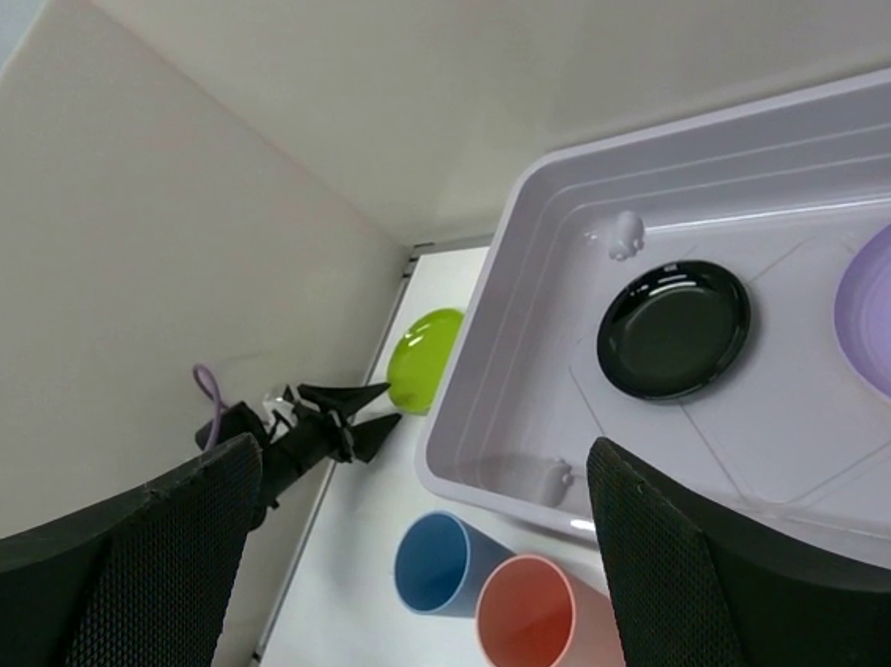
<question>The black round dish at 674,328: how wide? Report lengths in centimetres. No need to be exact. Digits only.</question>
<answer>15</answer>
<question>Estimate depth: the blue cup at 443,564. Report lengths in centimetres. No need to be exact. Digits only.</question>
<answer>57</answer>
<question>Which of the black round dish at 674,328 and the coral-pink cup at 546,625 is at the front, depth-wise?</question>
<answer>coral-pink cup</answer>
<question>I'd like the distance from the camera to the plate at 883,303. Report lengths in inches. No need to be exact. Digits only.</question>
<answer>19</answer>
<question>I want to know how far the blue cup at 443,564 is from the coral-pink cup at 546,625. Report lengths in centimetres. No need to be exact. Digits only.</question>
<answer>11</answer>
